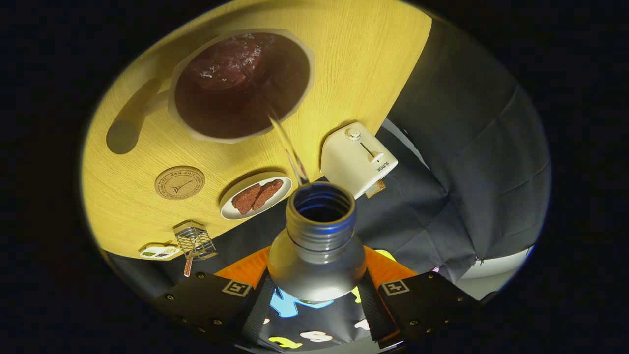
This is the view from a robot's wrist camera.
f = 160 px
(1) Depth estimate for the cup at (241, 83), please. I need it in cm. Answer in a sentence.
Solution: From the viewpoint of this photo, the cup at (241, 83) is 12.3 centimetres away.
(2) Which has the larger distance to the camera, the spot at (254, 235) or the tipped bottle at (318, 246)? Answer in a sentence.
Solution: Checking the spot at (254, 235) against the tipped bottle at (318, 246), the farther from the camera turns out to be the spot at (254, 235).
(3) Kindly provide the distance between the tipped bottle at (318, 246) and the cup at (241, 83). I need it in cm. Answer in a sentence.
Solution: Measured point to point, the tipped bottle at (318, 246) and the cup at (241, 83) are 18.2 centimetres apart.
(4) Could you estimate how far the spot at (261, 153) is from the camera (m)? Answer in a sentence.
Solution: The spot at (261, 153) lies at roughly 0.276 metres from the camera.
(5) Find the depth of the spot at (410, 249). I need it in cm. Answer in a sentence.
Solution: From where the picture was taken, the spot at (410, 249) is about 64.4 centimetres away.
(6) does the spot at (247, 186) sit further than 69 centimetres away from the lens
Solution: No
